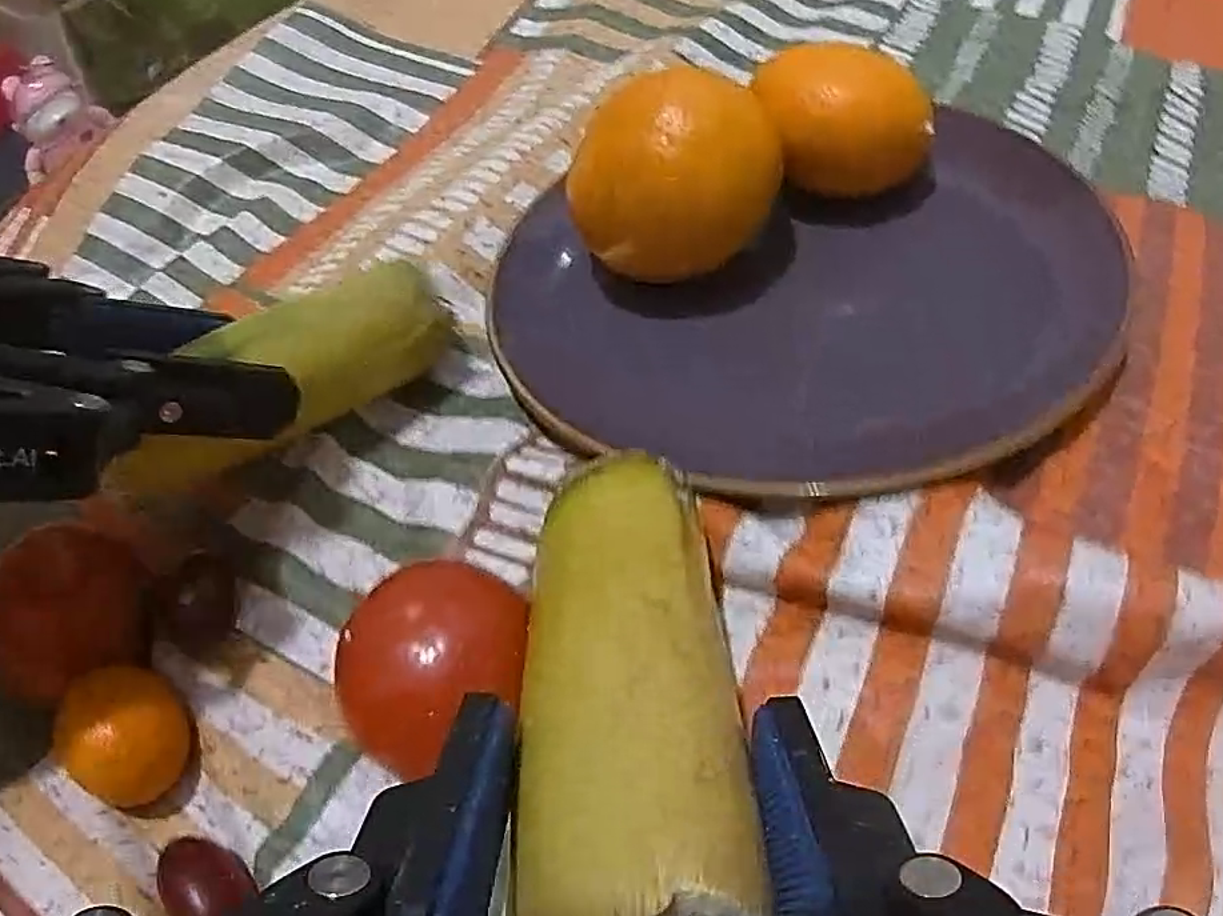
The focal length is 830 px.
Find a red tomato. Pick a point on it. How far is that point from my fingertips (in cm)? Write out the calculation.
Where the fingertips would meet: at (631, 749), depth ≈ 12.9 cm
Red tomato: at (430, 660), depth ≈ 14.4 cm
Ahead = object depth - fingertip depth = 14.4 - 12.9 = 1.5 cm
Right of the fingertips ≈ -3.6 cm
Down from the fingertips ≈ -1.2 cm
Distance = √(ahead² + right² + down²) = √(1.5² + (-3.6)² + (-1.2)²) = 4.1 cm
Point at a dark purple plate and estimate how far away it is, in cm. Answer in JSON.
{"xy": [850, 334], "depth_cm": 21.7}
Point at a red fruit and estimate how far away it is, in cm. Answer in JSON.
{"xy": [63, 614], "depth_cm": 16.5}
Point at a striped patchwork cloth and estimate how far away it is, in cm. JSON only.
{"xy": [1183, 574], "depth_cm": 14.2}
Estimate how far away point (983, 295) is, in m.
0.214
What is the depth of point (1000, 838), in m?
0.138
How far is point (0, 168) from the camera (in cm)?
73.9
